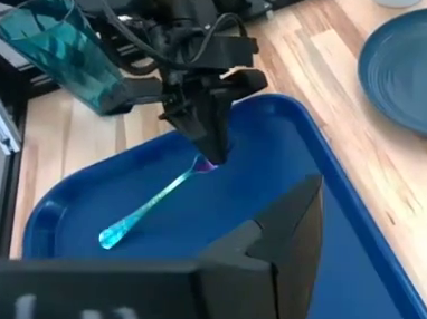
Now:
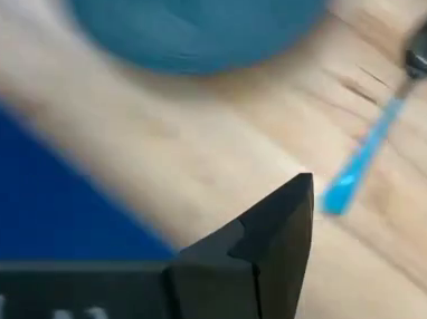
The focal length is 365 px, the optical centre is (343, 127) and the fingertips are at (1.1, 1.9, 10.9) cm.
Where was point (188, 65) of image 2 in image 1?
[416, 126]
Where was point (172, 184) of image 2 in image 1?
[384, 195]
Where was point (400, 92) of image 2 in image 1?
out of view
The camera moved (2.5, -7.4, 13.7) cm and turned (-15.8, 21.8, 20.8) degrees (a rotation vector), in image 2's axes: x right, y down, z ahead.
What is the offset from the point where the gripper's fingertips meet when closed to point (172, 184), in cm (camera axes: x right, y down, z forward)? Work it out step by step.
Same point in image 1: (384, 195)
Lens distortion: small
Without the rotation = (384, 195) rotated by (15.8, -21.8, -20.8) degrees = (249, 101)
Shift in y = 101 - 184 = -83 px
Pixels from centre = 101 - 127 = -26 px
Depth = (focal length * move down - pixels from centre * move ahead) / shift = (365 * (-7.4) - (-26) * 13.7) / (-83) = (-2701 - (-356.2)) / (-83) = -2344.8 / (-83) = 28.3 cm
Right of the camera = (x - centre x) * depth / focal length = (172 - 343) * 28.3 / 365 = -13.3 cm
Down from the camera = (y - centre y) * depth / focal length = (184 - 127) * 28.3 / 365 = 4.4 cm
Offset = (right, down, depth) - fingertips = (-13.3, 4.4, 28.3) - (1.1, 1.9, 10.9) = (-14.4, 2.5, 17.4) cm
Between the fingers? no
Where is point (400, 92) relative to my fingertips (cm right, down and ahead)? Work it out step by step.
Same point in image 1: out of view, so can't triangulate
Depth by eye ≈ 31.7 cm
Right of the camera = (x - centre x) * depth / focal length = (400 - 343) * 31.7 / 365 = 5.0 cm
Down from the camera = (y - centre y) * depth / focal length = (92 - 127) * 31.7 / 365 = -3.0 cm
Offset = (right, down, depth) - fingertips = (5.0, -3.0, 31.7) - (1.1, 1.9, 10.9) = (3.9, -4.9, 20.8) cm
Between the fingers? no
